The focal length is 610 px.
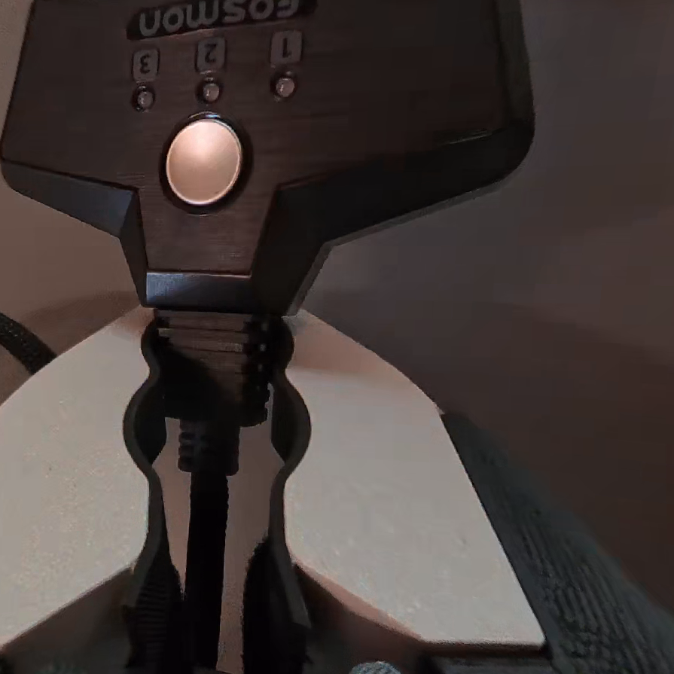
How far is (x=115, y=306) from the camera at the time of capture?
19.2cm

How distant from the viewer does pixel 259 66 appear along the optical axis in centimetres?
10.1

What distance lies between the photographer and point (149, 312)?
0.115m

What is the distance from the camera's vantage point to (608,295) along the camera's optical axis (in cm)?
18.7

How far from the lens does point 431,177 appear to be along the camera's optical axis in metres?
0.098

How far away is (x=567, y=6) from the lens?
208 mm

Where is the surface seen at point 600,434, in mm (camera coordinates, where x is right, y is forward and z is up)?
(67, 179, -27)

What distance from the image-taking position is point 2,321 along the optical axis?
0.542ft

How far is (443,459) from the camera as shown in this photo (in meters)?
0.089

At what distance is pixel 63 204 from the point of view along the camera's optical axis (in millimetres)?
112
